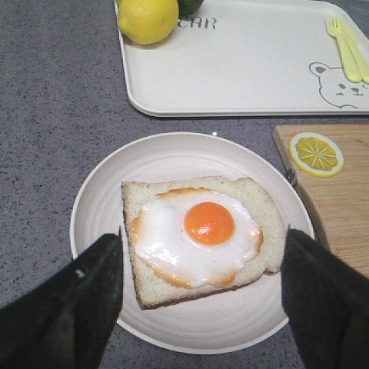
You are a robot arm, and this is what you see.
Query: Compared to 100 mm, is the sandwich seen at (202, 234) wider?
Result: Yes.
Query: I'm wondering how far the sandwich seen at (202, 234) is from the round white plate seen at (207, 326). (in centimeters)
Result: Approximately 7 cm.
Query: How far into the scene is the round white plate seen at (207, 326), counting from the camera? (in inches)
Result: Looks like 11 in.
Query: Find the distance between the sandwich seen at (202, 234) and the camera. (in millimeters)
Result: That's 300 mm.
